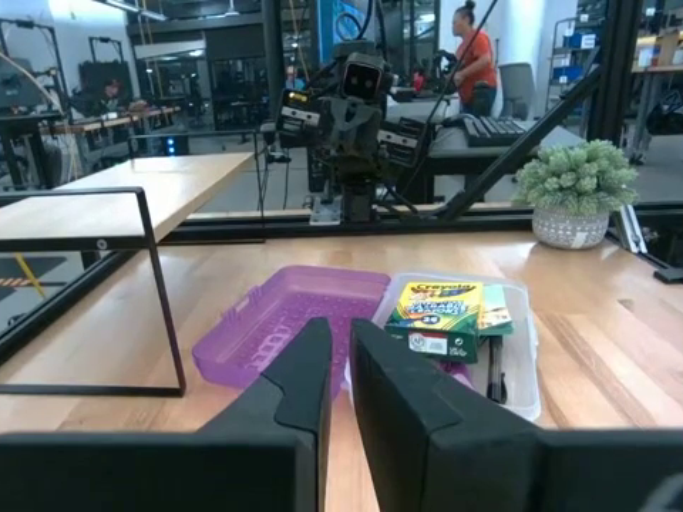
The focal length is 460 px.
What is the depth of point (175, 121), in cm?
393.8
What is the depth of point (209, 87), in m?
3.82
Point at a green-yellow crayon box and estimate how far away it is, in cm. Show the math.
Pixel: (431, 322)
Opposite edges: (389, 316), (477, 323)
Size in the image = sqrt((477 - 389)^2 + (323 - 316)^2) = 88 px
Real size ≈ 7.0 cm
Distance from the camera = focal length * real size / size in the image = 460 * 7.0 / 88 = 36.6 cm
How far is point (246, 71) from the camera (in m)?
3.74
